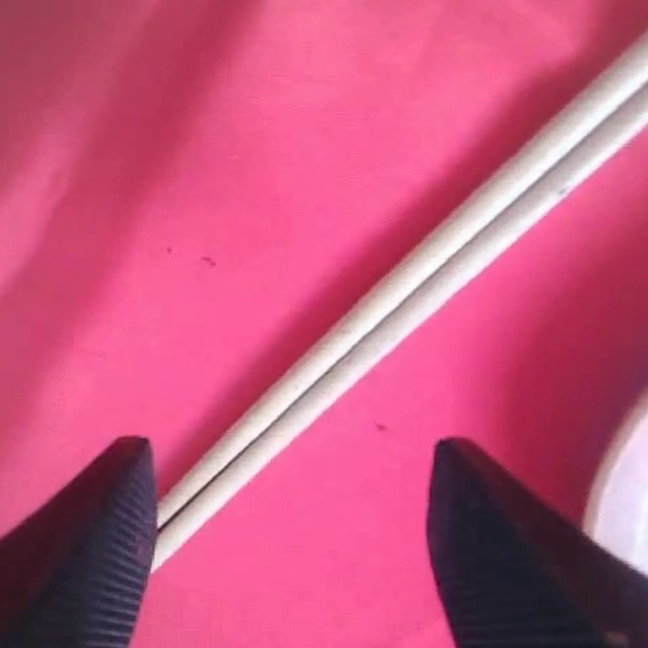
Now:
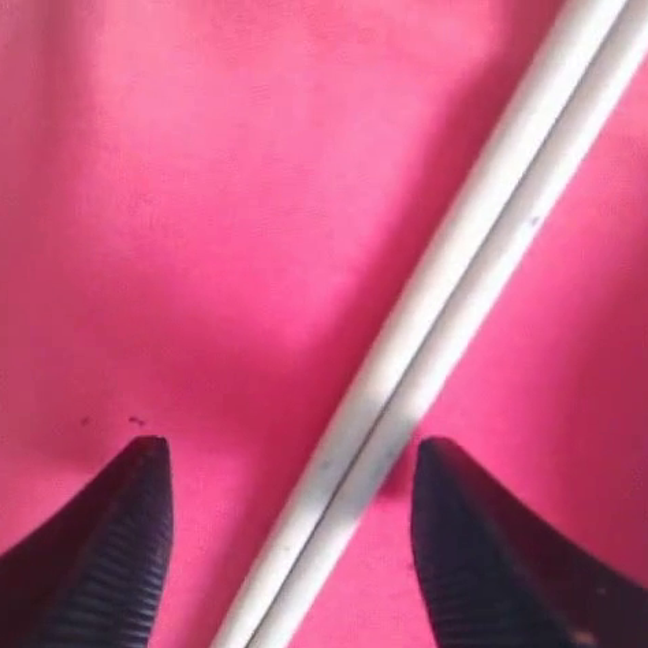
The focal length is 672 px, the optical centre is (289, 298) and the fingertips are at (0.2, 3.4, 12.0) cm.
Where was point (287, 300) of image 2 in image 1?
[355, 199]
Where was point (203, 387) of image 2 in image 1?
[272, 249]
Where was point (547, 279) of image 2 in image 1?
[556, 238]
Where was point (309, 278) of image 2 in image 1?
[376, 189]
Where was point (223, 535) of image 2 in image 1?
[251, 360]
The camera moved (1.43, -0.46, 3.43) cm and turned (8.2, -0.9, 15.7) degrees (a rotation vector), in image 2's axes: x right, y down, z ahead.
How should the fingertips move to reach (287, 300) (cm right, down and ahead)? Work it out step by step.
Same point in image 1: (355, 199)
Lens distortion: small
Without the rotation = (355, 199) rotated by (-8.2, 0.9, -15.7) degrees = (349, 279)
Parallax in x = 349 - 287 = 62 px
Pixels from centre = 349 - 289 = 60 px
Depth = (focal length * move right - pixels from centre * move ahead) / parallax = (672 * 1.43 - 60 * 3.43) / 62 = (960.96 - 205.8) / 62 = 755.16 / 62 = 12.2 cm
Right of the camera = (x - centre x) * depth / focal length = (287 - 289) * 12.2 / 672 = 0.0 cm
Down from the camera = (y - centre y) * depth / focal length = (300 - 298) * 12.2 / 672 = 0.0 cm
Offset = (right, down, depth) - fingertips = (0.0, 0.0, 12.2) - (0.2, 3.4, 12.0) = (-0.2, -3.4, 0.2) cm
Between the fingers? no
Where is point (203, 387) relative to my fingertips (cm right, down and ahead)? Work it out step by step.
Same point in image 1: (272, 249)
Lens distortion: small
Without the rotation = (272, 249) rotated by (-8.2, 0.9, -15.7) degrees = (283, 349)
Parallax in x = 283 - 203 = 80 px
Pixels from centre = 283 - 289 = -6 px
Depth = (focal length * move right - pixels from centre * move ahead) / parallax = (672 * 1.43 - (-6) * 3.43) / 80 = (960.96 - (-20.58)) / 80 = 981.54 / 80 = 12.3 cm
Right of the camera = (x - centre x) * depth / focal length = (203 - 289) * 12.3 / 672 = -1.6 cm
Down from the camera = (y - centre y) * depth / focal length = (387 - 298) * 12.3 / 672 = 1.6 cm
Offset = (right, down, depth) - fingertips = (-1.6, 1.6, 12.3) - (0.2, 3.4, 12.0) = (-1.8, -1.8, 0.3) cm
Between the fingers? maybe
